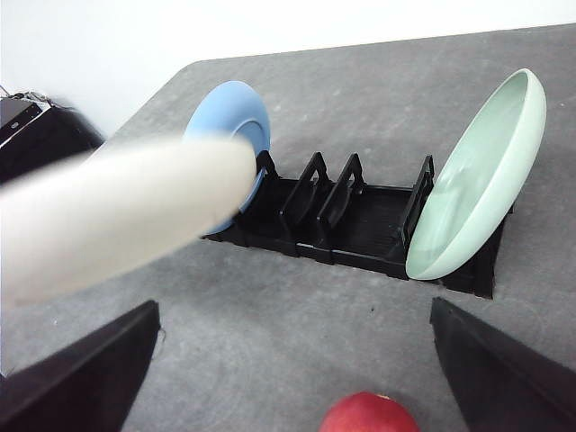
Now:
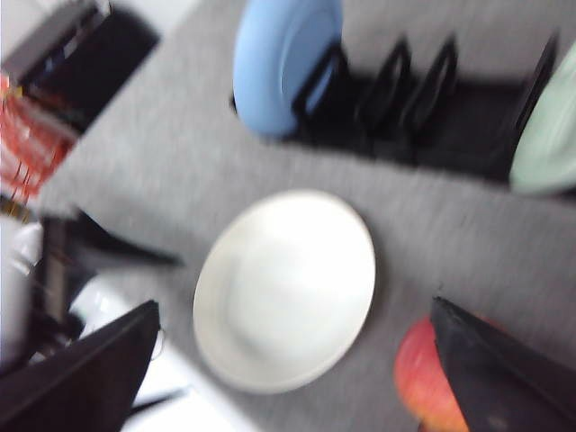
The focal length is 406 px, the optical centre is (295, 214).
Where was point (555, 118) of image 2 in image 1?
[438, 220]
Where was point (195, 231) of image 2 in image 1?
hidden
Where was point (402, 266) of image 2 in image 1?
[324, 351]
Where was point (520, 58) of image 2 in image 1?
[411, 172]
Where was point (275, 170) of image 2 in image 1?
[209, 263]
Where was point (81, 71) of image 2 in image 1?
[13, 164]
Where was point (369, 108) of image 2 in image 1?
[292, 209]
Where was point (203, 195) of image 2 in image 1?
[136, 289]
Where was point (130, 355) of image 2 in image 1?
on the gripper
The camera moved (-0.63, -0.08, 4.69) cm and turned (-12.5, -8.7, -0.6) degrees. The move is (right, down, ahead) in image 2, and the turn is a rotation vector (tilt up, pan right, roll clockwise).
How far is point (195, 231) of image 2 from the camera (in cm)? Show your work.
In image 1: hidden, so can't triangulate
Depth by eye ≈ 52.7 cm
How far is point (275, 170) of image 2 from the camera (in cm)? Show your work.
In image 1: (209, 263)
Lens distortion: small
With the camera's turn undone = (209, 263) rotated by (12.5, 8.7, 0.6) degrees = (272, 173)
Parallax in x = 272 - 275 = -3 px, too small to triangulate
Depth by eye ≈ 51.3 cm
